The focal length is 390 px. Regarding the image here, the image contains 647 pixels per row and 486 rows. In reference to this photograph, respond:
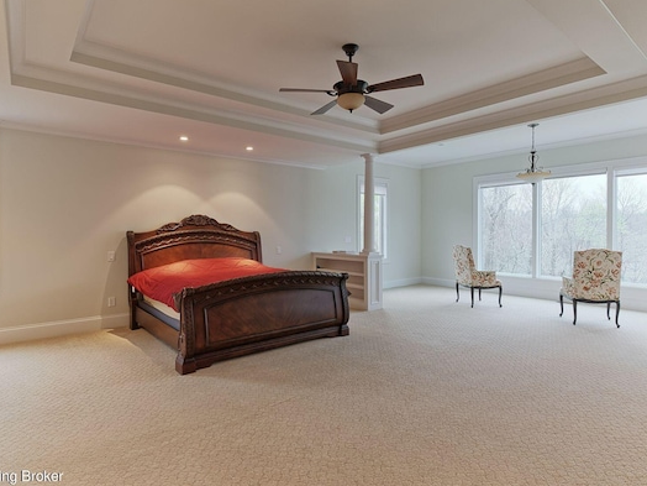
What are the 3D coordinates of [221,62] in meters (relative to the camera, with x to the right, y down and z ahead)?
(-0.93, -1.64, 3.56)

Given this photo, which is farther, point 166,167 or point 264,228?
point 264,228

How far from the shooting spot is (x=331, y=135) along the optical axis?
5.44 meters

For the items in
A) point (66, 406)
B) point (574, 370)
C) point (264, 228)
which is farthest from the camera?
point (264, 228)

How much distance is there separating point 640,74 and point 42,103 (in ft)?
18.0

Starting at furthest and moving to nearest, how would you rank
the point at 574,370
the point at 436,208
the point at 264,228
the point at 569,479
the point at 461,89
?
the point at 436,208
the point at 264,228
the point at 461,89
the point at 574,370
the point at 569,479

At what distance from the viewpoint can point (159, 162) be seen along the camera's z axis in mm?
5472

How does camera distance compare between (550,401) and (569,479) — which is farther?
(550,401)

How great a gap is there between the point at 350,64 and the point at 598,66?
2257mm

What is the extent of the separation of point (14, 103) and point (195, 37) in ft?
6.58

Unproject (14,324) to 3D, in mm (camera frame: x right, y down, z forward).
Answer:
(-3510, 922, 4489)

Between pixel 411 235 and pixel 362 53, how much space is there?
5808mm

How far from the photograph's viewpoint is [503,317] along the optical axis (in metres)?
5.62

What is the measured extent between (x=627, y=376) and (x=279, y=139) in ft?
14.3

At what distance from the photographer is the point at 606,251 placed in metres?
5.06

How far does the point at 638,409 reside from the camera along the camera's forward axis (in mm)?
2805

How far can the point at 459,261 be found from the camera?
6.61 meters

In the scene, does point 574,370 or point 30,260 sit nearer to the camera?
point 574,370

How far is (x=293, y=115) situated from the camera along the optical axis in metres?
4.72

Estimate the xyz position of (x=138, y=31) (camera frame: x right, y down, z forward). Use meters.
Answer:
(-1.42, -1.63, 3.00)

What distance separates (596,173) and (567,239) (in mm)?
1169

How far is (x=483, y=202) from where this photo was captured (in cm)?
798

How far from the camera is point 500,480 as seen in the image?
2.03 metres
